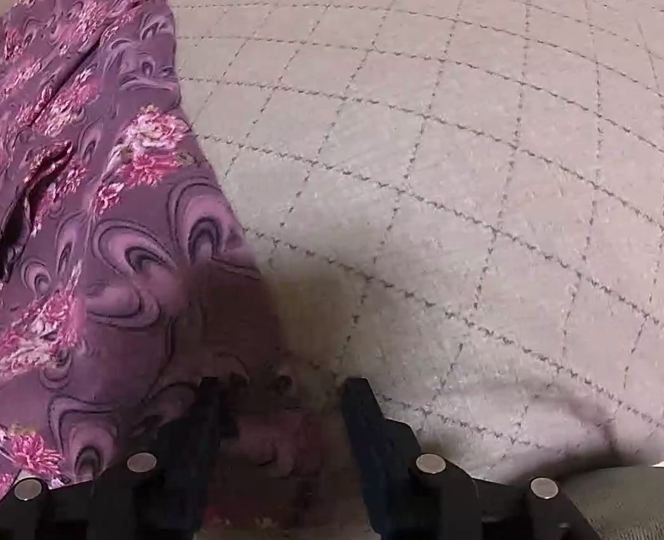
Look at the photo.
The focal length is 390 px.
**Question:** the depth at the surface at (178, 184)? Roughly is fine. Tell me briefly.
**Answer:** The distance from the camera to the surface at (178, 184) is 137 mm.

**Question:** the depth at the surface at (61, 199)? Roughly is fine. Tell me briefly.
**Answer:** The distance from the camera to the surface at (61, 199) is 167 mm.

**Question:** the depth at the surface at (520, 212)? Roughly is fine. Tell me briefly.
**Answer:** The distance from the camera to the surface at (520, 212) is 125 mm.

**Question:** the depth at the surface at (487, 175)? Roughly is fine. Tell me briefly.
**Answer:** The distance from the camera to the surface at (487, 175) is 131 mm.

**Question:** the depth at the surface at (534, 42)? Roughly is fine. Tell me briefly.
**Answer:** The distance from the camera to the surface at (534, 42) is 144 mm.

